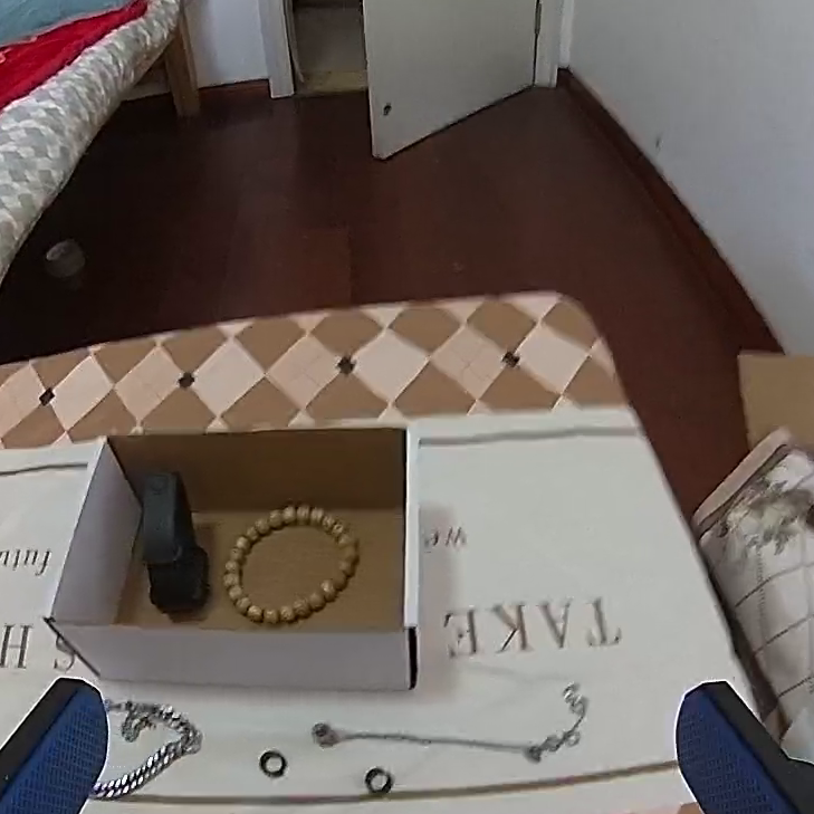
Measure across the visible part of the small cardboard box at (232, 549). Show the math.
Physical size ≈ 13.7 cm
Opposite edges: (232, 433), (232, 686)
Size in pixels = 686 − 433 = 253 px
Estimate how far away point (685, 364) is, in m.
1.139
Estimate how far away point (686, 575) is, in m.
0.382
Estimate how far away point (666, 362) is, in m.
1.141
